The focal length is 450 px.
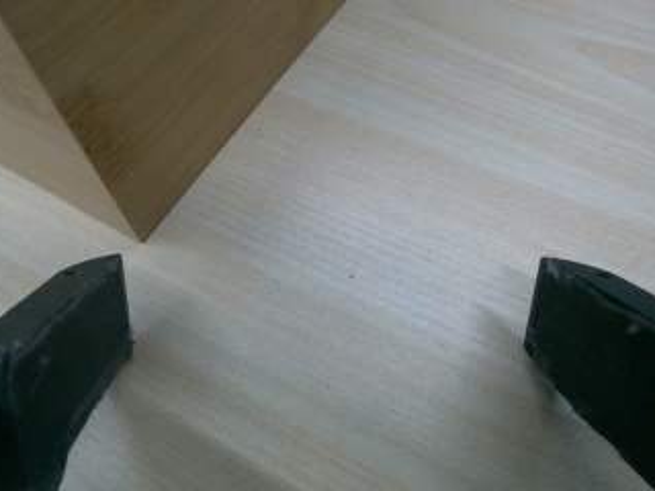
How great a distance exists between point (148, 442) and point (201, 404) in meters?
0.013

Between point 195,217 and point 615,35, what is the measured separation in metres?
0.152

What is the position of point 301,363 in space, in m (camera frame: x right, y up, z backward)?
(-0.006, -0.026, -0.097)

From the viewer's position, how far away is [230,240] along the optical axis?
4.31 inches

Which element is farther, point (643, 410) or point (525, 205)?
point (525, 205)

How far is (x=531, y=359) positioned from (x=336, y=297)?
1.75 inches

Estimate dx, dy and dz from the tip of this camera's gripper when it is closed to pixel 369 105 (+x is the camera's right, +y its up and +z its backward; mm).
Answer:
(14, 48, -22)

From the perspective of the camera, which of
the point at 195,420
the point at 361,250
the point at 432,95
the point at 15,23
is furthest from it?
the point at 432,95

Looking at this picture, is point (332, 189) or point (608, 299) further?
point (332, 189)

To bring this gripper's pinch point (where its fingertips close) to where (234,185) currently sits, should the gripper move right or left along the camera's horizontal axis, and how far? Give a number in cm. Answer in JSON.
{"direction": "left", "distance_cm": 2.4}

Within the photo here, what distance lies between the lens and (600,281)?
0.251ft

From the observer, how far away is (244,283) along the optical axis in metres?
0.105

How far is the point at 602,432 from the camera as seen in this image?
0.244 feet

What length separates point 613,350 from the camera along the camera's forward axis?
0.071 m

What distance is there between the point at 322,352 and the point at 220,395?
0.024 metres

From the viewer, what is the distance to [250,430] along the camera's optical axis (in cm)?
9.0

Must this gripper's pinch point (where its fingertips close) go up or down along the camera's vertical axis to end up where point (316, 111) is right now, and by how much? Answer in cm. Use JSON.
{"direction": "up", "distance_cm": 4.6}

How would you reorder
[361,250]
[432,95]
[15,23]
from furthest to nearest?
1. [432,95]
2. [361,250]
3. [15,23]

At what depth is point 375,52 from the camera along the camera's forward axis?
14.6 centimetres

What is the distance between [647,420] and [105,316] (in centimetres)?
8.3

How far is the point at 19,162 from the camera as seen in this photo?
0.102 metres

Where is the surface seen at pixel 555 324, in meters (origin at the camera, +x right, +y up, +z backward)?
(0.040, -0.014, -0.083)

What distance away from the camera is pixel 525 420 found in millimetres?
96

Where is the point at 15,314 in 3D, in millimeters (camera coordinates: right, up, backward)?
(-44, -10, -58)

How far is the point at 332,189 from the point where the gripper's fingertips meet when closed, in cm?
2.2

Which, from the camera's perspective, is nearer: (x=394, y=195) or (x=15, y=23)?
(x=15, y=23)

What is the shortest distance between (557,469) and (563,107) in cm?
10.2
